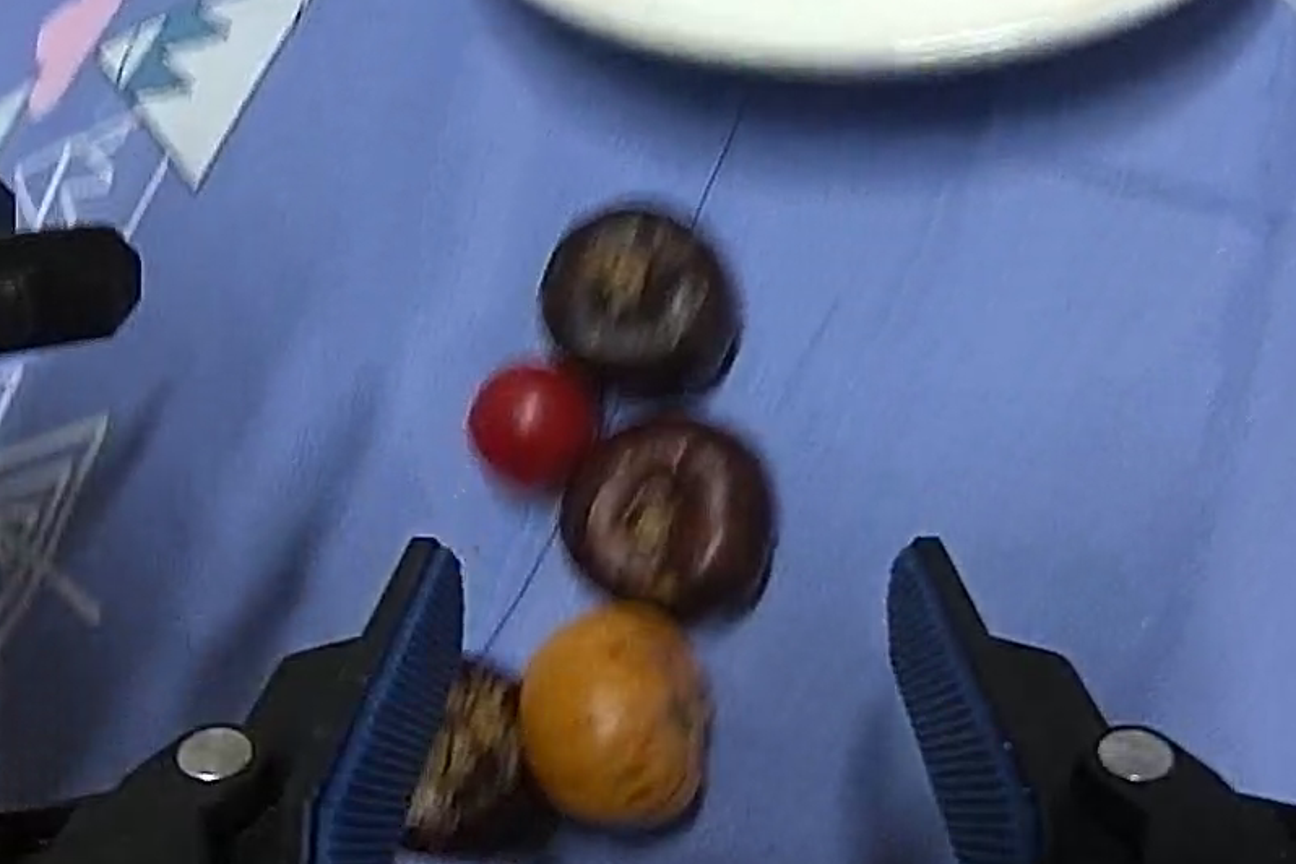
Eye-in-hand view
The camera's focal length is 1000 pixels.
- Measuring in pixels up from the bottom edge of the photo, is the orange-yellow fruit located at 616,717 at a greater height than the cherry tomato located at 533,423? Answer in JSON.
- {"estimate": "no"}
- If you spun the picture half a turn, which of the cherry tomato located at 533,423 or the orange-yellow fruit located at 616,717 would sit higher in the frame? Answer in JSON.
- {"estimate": "the orange-yellow fruit"}
